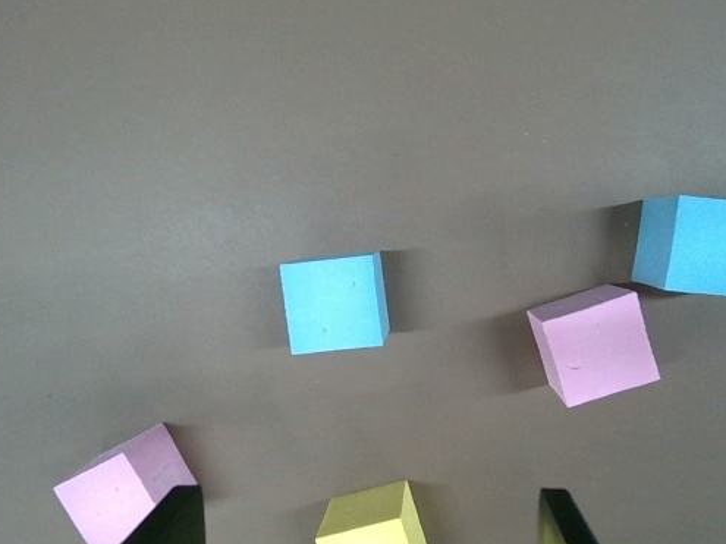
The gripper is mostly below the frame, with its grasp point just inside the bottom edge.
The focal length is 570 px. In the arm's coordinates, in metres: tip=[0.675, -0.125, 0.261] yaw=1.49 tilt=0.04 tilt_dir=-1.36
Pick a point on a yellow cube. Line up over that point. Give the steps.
Yellow cube: at (370, 537)
Going straight down, the gripper lands at: (407, 353)
Gap right in the picture ≈ -0.025 m
Gap up in the picture ≈ -0.116 m
Picture right, in the arm's axes = (cos(yaw), sin(yaw)) = (cos(1.49), sin(1.49)) = (0.081, 0.997)
Picture up, in the arm's axes = (-sin(yaw), cos(yaw)) = (-0.997, 0.081)
Move = gap right × picture right + gap up × picture up = -0.025 × (0.081, 0.997) + (-0.116) × (-0.997, 0.081) = (0.114, -0.034) m
Goal = tip + move = (0.675, -0.125) + (0.114, -0.034) = (0.789, -0.159) m
Distance to move = √(0.114² + (-0.034)²) = 0.119 m
Already lined up (within 0.02 m)? 0.119 ≥ 0.02, so no
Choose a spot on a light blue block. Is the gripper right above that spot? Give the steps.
Light blue block: at (335, 298)
Going straight down, the gripper lands at: (407, 353)
Gap right in the picture ≈ -0.043 m
Gap up in the picture ≈ 0.048 m
Picture right, in the arm's axes = (cos(yaw), sin(yaw)) = (cos(1.49), sin(1.49)) = (0.081, 0.997)
Picture up, in the arm's axes = (-sin(yaw), cos(yaw)) = (-0.997, 0.081)
Move = gap right × picture right + gap up × picture up = -0.043 × (0.081, 0.997) + 0.048 × (-0.997, 0.081) = (-0.051, -0.039) m
Goal = tip + move = (0.675, -0.125) + (-0.051, -0.039) = (0.624, -0.164) m
Distance to move = √((-0.051)² + (-0.039)²) = 0.064 m
Lined up (within 0.02 m)? 0.064 ≥ 0.02, so no
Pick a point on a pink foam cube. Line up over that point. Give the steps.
Pink foam cube: at (116, 490)
Going straight down, the gripper lands at: (407, 353)
Gap right in the picture ≈ -0.201 m
Gap up in the picture ≈ -0.085 m
Picture right, in the arm's axes = (cos(yaw), sin(yaw)) = (cos(1.49), sin(1.49)) = (0.081, 0.997)
Picture up, in the arm's axes = (-sin(yaw), cos(yaw)) = (-0.997, 0.081)
Move = gap right × picture right + gap up × picture up = -0.201 × (0.081, 0.997) + (-0.085) × (-0.997, 0.081) = (0.068, -0.207) m
Goal = tip + move = (0.675, -0.125) + (0.068, -0.207) = (0.743, -0.332) m
Distance to move = √(0.068² + (-0.207)²) = 0.218 m
Already lined up (within 0.02 m)? 0.218 ≥ 0.02, so no
